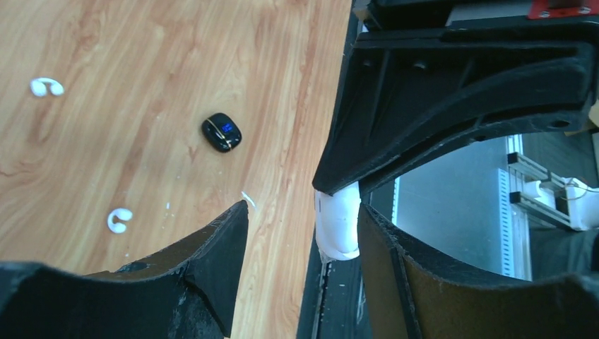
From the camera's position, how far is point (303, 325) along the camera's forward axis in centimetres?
43.6

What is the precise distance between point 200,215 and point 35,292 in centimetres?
38.0

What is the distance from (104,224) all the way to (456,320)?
38.5 cm

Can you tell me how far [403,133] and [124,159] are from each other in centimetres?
34.8

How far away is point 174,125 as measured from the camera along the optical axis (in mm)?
404

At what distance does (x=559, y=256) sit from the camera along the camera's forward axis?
81.7 centimetres

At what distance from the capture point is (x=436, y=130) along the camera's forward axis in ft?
0.447

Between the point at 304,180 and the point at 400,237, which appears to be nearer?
the point at 400,237

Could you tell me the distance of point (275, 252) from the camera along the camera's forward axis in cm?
43.5

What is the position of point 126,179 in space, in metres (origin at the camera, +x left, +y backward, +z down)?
(0.213, -0.363, 0.008)

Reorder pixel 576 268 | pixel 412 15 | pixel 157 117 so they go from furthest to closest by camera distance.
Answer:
pixel 576 268, pixel 157 117, pixel 412 15

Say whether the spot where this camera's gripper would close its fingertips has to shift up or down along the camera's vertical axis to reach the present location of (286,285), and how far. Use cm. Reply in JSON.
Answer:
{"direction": "down", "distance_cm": 14.3}

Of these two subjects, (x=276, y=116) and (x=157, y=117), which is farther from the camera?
(x=276, y=116)

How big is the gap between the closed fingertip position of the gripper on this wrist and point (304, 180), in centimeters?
33.5

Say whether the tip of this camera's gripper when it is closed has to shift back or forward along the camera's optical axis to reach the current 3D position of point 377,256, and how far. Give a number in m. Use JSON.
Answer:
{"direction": "back", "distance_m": 0.040}

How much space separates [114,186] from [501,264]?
2.544 feet

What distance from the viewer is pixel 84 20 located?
14.86 inches

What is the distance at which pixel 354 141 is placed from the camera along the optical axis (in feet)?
0.518

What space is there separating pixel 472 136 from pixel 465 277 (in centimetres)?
10.1

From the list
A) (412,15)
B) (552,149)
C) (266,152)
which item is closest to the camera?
(412,15)

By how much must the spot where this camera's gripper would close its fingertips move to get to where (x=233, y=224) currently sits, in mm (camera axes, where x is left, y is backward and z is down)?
(25, 35, 2)

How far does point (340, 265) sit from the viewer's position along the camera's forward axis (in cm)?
48.3

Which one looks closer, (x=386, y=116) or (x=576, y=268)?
(x=386, y=116)

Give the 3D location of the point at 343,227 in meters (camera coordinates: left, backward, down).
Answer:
(-0.021, -0.167, 0.030)

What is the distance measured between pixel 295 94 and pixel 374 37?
0.370m

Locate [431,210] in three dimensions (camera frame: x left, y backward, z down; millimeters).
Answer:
(-254, -612, 77)

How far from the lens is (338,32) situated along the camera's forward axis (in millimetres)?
595
